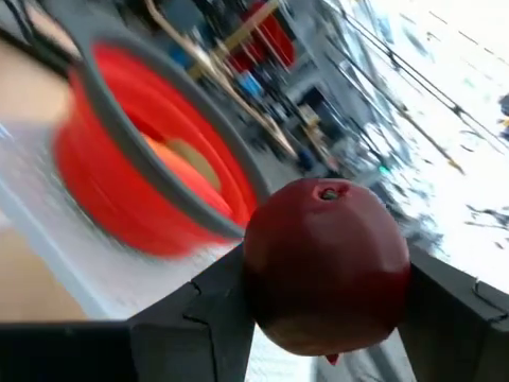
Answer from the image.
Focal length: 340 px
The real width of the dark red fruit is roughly 4.0 cm.
